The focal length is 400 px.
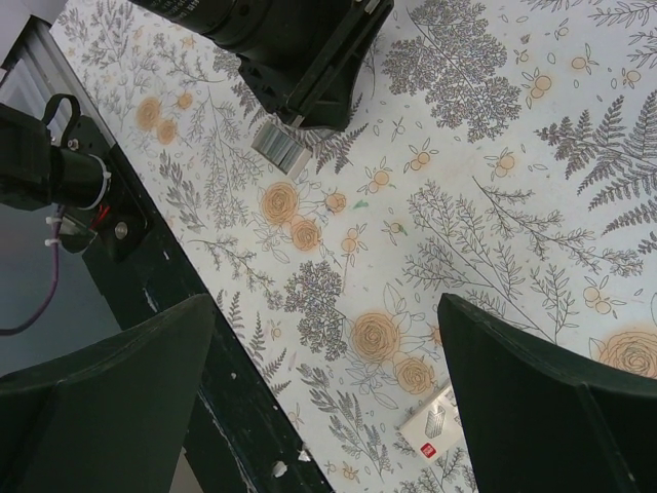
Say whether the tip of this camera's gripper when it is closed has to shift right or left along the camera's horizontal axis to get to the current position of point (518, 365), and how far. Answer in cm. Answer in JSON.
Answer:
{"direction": "right", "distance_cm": 4.2}

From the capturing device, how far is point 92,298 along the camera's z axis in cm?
47.6

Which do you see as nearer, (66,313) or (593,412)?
(593,412)

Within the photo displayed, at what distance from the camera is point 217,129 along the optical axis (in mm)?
411

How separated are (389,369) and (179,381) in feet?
0.737

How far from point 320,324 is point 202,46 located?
0.322 metres

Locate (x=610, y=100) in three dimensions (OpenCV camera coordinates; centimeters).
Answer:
(18.7, -10.0, 26.4)

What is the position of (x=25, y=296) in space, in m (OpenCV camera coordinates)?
(-0.410, 0.061, 0.538)

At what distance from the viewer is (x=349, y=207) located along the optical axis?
340 mm

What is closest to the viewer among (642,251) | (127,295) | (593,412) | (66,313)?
(593,412)

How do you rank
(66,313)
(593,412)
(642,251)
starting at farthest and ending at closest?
(66,313)
(642,251)
(593,412)

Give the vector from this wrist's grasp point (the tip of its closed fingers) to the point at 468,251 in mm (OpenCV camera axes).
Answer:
(104, -19, 147)

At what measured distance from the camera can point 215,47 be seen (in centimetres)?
42.2

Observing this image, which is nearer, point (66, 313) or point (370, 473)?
point (370, 473)

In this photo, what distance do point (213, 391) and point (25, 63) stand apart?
566 mm

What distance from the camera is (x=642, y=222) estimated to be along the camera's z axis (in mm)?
252

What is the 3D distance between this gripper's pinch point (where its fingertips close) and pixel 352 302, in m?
0.185

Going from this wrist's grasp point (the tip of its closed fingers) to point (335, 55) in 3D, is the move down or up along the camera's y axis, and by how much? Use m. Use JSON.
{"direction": "up", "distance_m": 0.139}

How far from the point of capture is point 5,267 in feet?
1.854

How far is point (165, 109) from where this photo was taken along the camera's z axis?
447 millimetres

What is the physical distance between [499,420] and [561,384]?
31 millimetres

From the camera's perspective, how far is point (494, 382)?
9.9 cm

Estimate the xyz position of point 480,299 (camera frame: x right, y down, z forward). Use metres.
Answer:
(0.109, 0.035, 0.289)

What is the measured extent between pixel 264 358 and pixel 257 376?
2.0cm

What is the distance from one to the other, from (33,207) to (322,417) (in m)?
0.359

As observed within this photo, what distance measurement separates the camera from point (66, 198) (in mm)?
431

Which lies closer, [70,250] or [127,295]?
[127,295]
